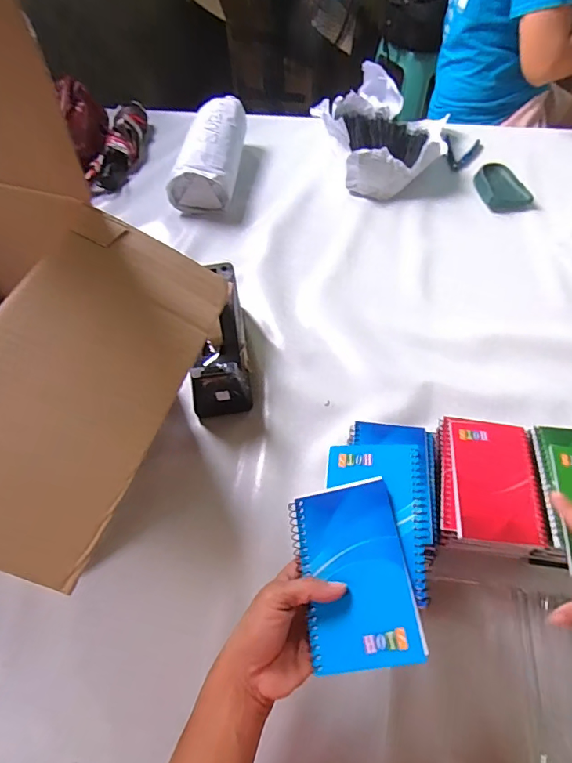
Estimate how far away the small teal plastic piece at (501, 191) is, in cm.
82.2
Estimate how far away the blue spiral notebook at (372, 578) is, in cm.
34.6
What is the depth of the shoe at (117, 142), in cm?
92.6
